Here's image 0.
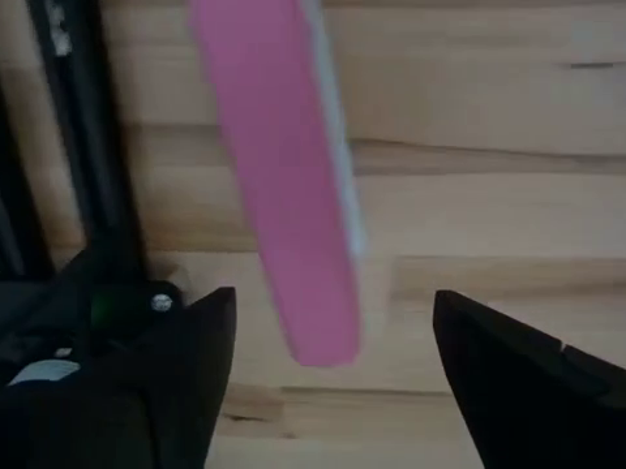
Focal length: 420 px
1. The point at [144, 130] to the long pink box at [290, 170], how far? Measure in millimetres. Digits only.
105
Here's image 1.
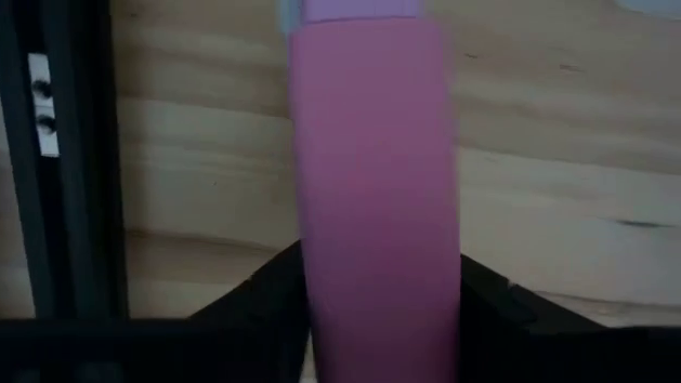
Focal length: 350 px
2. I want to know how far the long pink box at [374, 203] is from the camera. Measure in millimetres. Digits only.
65
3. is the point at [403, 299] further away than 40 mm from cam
Yep
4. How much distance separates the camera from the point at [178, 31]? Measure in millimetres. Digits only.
114
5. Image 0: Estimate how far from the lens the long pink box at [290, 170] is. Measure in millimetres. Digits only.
131
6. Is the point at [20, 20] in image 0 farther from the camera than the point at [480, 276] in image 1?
Yep
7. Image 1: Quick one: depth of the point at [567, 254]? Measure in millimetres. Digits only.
152
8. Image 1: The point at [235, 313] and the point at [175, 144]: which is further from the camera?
point at [175, 144]
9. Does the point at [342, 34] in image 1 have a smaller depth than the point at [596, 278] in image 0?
Yep
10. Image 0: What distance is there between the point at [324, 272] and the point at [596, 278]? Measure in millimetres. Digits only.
169
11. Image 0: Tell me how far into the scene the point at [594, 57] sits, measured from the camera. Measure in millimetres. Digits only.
180
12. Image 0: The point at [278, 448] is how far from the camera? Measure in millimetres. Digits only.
291
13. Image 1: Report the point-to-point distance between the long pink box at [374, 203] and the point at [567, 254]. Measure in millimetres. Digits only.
129
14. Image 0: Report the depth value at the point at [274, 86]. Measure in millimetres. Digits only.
125
